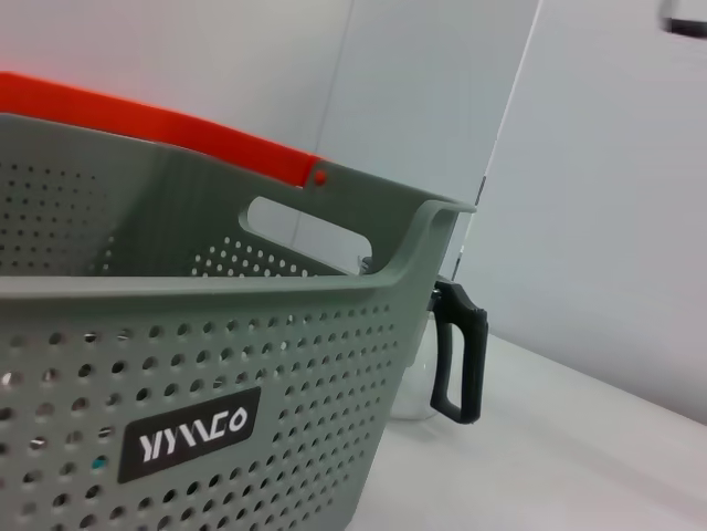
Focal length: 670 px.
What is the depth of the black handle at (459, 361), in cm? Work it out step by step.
True size ≈ 10.9 cm
Opposite edges: (458, 423), (461, 287)
Apparent size = sqrt((461 - 458)^2 + (423 - 287)^2) = 136 px
Depth = focal length * true size / apparent size = 670 * 10.9 / 136 = 53.7 cm
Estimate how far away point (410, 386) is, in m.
0.60
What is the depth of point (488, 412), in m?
0.64
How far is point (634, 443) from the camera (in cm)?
67.0
